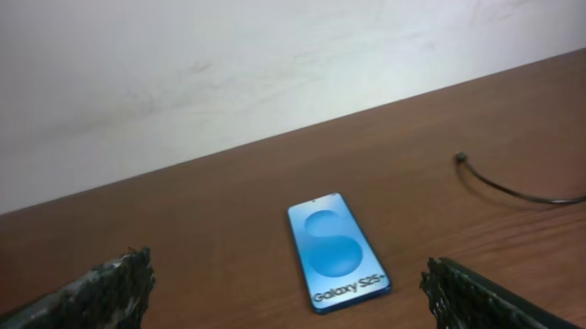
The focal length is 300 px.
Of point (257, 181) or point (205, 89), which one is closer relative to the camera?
point (257, 181)

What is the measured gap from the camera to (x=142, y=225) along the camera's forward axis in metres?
0.456

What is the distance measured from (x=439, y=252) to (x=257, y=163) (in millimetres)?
339

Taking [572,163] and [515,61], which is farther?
[515,61]

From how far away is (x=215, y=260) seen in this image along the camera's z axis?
1.172ft

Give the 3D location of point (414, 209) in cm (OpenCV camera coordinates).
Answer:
(14.4, 5.4, 35.3)

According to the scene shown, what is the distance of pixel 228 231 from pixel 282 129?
0.961 feet

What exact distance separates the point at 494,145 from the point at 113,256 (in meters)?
0.557

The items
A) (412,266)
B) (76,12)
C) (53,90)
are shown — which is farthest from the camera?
(53,90)

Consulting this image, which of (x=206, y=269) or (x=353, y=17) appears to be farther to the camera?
(x=353, y=17)

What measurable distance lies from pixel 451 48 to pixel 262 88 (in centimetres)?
40.0

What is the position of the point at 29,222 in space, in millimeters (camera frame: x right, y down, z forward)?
(-489, 108, 551)

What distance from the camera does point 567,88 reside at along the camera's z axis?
1.710 ft

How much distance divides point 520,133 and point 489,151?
0.069 meters

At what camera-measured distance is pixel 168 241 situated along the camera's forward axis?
0.408 meters

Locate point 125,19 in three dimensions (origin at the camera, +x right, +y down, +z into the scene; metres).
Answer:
(-0.278, -0.241, 0.495)

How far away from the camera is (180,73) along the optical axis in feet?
1.793

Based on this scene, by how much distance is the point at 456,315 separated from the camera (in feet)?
0.273

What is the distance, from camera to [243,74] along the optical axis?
567mm

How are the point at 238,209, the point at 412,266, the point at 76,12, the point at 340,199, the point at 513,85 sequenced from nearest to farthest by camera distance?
the point at 412,266, the point at 340,199, the point at 238,209, the point at 76,12, the point at 513,85

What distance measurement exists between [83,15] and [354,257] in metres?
0.555

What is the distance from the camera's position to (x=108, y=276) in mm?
75

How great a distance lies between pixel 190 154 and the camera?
622 mm
